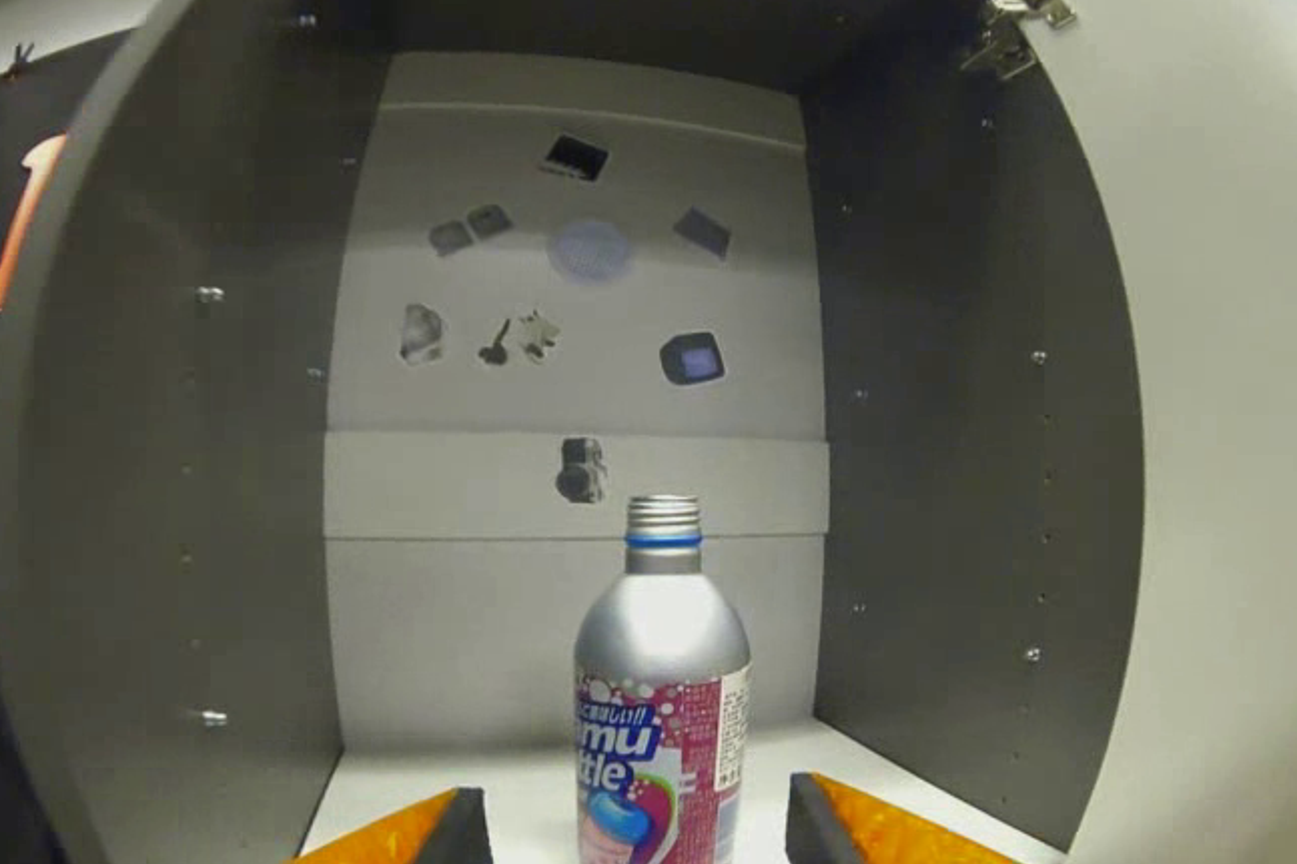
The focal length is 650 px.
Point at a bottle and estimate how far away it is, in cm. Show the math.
Pixel: (658, 642)
Opposite edges: (576, 714), (746, 714)
Size in pixels = 746 - 576 = 170 px
Real size ≈ 5.7 cm
Depth = focal length × real size / size in pixels = 650 × 5.7 / 170 = 21.8 cm
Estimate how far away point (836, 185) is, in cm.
43.9
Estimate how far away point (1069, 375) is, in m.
0.248
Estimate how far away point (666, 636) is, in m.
0.200
